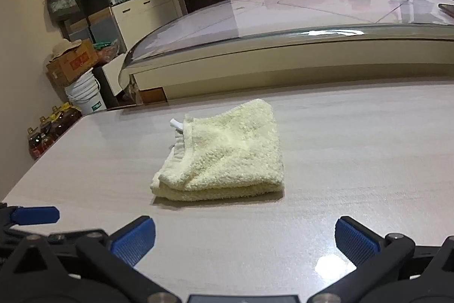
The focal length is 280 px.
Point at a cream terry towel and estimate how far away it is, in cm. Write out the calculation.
Position in the image: (227, 154)
Endpoints: (163, 164), (279, 143)
Size in the image = √((279 − 163)² + (164 − 143)²) = 118 px
Real size ≈ 13.8 cm
Depth = focal length × real size ÷ size in the image = 280 × 13.8 ÷ 118 = 32.7 cm
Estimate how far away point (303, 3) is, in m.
0.607
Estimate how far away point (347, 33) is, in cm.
37.8
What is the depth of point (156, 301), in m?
0.053
